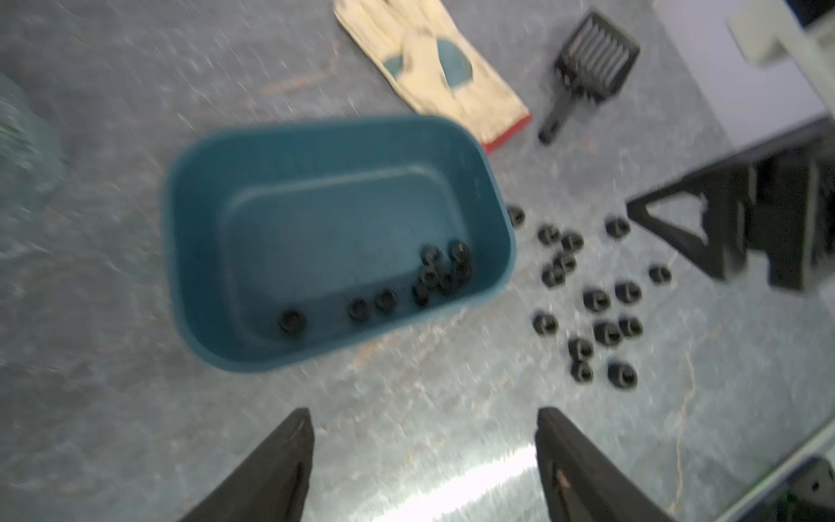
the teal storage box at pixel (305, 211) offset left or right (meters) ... 0.11 left
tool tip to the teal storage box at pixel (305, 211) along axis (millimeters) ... 200
